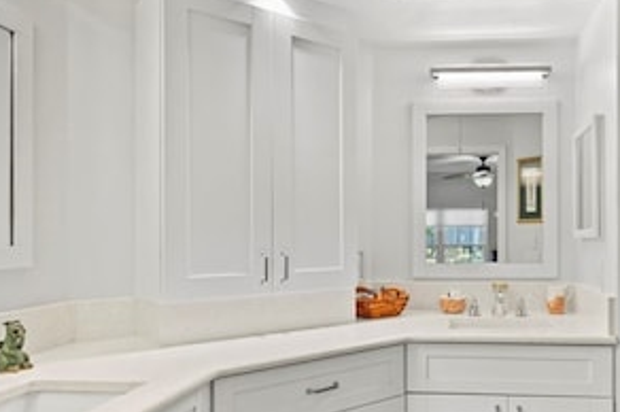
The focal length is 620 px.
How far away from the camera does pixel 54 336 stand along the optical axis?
2.33 metres

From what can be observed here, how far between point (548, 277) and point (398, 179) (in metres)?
0.92

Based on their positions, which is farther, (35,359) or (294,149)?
(294,149)

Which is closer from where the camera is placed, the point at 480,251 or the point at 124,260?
the point at 124,260

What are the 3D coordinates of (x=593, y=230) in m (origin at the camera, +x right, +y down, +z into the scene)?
(1.19, 0.10, 2.42)

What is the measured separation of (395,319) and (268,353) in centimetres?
90

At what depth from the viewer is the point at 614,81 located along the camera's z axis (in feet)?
7.01

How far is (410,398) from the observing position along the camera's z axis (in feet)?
7.62

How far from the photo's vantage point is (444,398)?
2295mm

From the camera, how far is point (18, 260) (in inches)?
87.3

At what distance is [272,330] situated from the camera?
250cm

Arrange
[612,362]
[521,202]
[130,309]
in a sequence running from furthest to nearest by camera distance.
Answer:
[521,202]
[130,309]
[612,362]

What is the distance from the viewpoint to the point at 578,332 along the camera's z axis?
2280mm

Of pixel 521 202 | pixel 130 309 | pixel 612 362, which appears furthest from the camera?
pixel 521 202

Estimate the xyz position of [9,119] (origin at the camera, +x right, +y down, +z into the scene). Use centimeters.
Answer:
(-95, -27, 223)

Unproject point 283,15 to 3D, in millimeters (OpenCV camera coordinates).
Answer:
(-85, -754, 2566)

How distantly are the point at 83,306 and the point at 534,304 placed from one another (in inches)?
79.0

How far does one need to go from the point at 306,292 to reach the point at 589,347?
1.15 metres

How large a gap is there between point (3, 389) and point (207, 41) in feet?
4.39

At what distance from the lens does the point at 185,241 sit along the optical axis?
2.34 metres

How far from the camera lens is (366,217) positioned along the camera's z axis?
3.16m

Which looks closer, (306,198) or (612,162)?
(612,162)

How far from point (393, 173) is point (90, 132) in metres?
1.43
